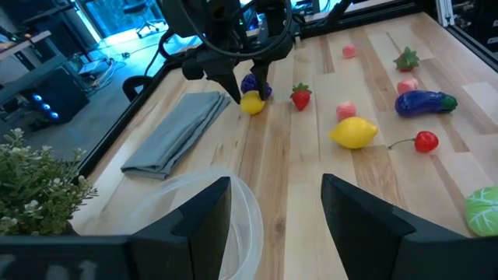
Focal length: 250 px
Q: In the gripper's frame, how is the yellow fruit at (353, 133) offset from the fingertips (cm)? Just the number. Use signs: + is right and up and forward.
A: [12.6, -4.8, 22.6]
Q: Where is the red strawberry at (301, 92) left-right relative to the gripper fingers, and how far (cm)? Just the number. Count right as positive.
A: 7.8
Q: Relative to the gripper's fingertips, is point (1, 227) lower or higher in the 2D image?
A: lower
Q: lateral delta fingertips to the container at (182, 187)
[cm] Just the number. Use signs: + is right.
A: -12.1
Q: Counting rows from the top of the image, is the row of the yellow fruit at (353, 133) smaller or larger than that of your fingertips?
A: smaller
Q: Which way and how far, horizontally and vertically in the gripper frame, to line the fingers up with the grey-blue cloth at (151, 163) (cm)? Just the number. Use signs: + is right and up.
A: [-18.0, -12.3]
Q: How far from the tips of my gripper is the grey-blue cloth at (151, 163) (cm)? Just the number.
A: 36.2
